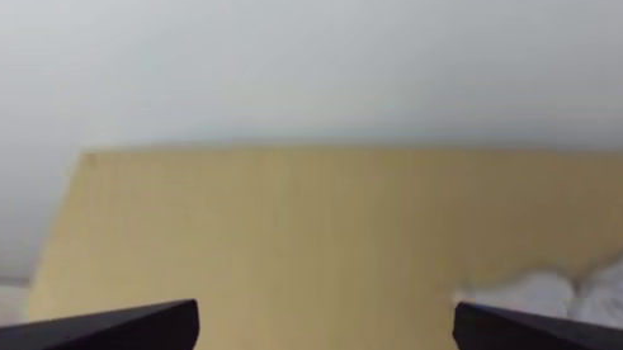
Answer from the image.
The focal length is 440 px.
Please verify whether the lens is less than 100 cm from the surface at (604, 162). Yes
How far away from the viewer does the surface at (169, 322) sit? 8.9 cm
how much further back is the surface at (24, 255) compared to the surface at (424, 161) 14.9 cm
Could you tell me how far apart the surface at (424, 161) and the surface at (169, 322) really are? 52.9 cm
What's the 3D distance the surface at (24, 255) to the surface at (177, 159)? 46.5 cm
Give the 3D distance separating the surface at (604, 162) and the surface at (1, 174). 99.0 cm
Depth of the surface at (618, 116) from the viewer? 61.5 cm
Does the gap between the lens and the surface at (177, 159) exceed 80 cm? No
